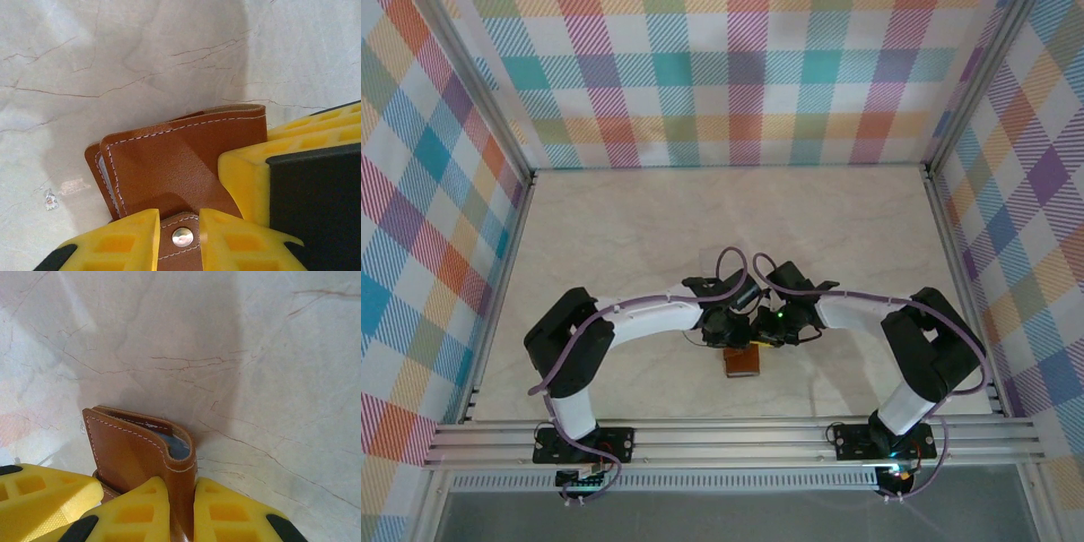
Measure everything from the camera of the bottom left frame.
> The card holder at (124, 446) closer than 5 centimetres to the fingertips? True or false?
true
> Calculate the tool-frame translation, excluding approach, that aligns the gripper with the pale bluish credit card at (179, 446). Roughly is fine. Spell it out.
left by zero centimetres; up by two centimetres
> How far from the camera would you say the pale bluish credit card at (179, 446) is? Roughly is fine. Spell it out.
eight centimetres
